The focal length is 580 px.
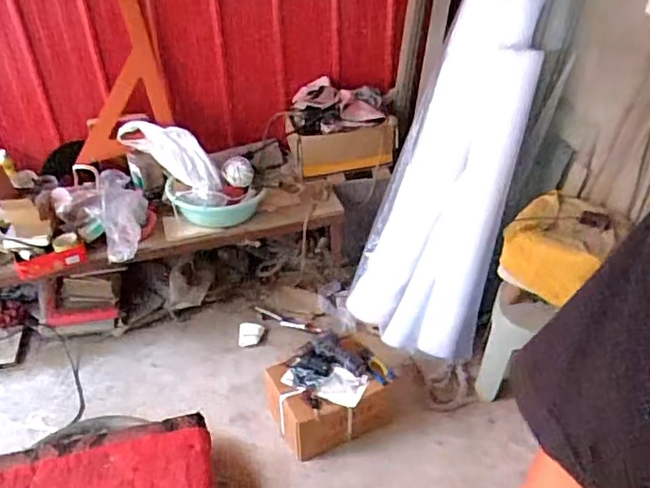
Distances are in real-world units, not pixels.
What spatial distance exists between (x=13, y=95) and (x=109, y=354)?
109.5 cm

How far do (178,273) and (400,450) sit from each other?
1.15 meters

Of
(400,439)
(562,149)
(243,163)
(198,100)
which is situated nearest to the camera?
(400,439)

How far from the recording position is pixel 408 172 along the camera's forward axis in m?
2.00

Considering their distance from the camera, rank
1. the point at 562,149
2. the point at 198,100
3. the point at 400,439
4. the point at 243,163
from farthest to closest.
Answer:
the point at 198,100 → the point at 243,163 → the point at 562,149 → the point at 400,439

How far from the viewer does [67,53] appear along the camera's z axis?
2.27 meters

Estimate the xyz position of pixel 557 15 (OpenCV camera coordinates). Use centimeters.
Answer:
(68.6, -67.1, 184.2)

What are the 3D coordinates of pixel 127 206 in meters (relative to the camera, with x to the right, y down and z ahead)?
(-0.711, -0.131, 2.064)

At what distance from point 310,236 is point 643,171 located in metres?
1.28

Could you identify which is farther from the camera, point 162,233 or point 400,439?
point 162,233

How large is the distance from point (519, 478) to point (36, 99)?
2173 mm

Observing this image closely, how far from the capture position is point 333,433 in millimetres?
1661

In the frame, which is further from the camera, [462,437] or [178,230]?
[178,230]

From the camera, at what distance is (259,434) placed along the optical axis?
5.604 feet

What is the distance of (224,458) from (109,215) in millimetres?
926

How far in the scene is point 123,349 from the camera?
7.016 feet

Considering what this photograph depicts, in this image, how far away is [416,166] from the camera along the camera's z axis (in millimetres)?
1992

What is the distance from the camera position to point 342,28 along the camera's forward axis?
2.46 meters

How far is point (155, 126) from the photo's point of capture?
7.064 ft

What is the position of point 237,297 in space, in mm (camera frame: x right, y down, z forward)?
(-361, 220, 2344)

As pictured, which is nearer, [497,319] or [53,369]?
[497,319]

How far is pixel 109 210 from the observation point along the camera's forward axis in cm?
199.6

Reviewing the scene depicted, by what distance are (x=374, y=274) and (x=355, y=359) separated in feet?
1.49
